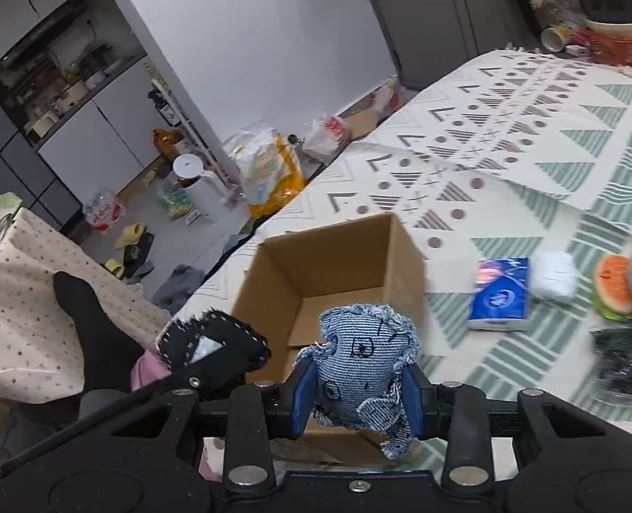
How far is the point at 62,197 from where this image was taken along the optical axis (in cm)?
241.6

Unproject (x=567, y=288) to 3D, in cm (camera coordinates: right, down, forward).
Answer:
(21.0, 2.5, 26.4)

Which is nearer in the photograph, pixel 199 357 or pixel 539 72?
pixel 199 357

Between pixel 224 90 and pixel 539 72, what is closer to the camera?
pixel 539 72

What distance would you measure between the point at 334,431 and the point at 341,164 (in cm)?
45.1

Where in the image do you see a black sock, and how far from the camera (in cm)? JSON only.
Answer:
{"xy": [91, 322], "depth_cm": 54.1}

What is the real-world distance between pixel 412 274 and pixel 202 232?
1.353m

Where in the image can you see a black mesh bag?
(630, 362)

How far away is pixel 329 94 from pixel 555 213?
1.355 meters

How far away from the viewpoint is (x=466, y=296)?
0.343 meters

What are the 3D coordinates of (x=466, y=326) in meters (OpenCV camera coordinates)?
(0.137, 0.064, 0.320)

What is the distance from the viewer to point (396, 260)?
29.4 cm

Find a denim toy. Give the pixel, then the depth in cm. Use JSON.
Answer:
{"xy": [366, 362], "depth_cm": 13.1}

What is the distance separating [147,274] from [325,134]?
3.177 ft

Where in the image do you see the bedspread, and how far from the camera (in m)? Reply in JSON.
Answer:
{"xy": [625, 145], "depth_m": 0.351}

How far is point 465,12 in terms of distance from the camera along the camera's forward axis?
1097 millimetres

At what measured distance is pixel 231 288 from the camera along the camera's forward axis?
0.508 meters

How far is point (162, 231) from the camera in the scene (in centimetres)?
174.0

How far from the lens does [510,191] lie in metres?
0.380

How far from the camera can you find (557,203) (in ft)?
1.097

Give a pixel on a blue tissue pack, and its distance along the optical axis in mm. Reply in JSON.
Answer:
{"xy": [499, 294], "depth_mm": 298}

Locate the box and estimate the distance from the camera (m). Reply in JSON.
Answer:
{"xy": [338, 261], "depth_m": 0.385}
